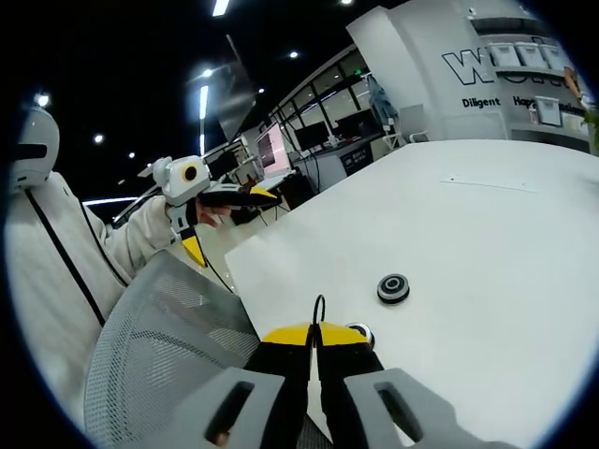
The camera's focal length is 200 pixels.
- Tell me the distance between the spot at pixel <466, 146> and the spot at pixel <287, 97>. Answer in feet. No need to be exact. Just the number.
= 15
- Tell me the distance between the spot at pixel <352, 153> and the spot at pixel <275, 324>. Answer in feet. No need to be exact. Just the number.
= 7
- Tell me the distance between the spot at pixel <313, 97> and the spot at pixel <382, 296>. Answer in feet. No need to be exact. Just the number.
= 16
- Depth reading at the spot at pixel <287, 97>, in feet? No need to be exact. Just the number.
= 13
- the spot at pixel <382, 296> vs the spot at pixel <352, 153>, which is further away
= spot at pixel <352, 153>
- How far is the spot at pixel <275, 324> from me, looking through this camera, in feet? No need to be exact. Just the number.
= 1
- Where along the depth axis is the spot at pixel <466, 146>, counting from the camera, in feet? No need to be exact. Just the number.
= 2
